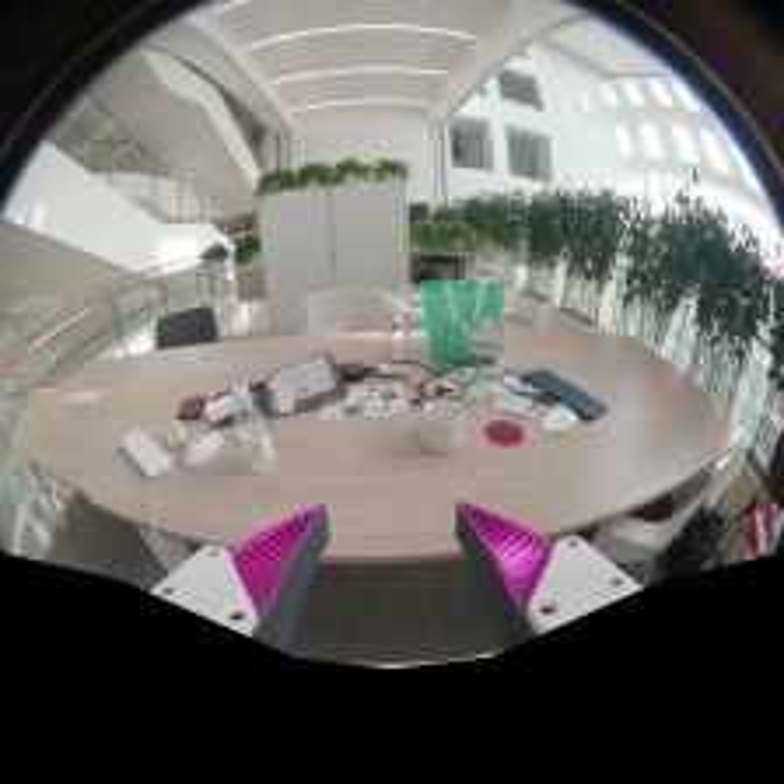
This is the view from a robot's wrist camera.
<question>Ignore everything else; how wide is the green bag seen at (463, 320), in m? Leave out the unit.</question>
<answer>0.228</answer>
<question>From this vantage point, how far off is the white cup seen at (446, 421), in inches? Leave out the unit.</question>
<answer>22.2</answer>
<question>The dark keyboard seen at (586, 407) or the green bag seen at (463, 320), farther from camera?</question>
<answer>green bag</answer>
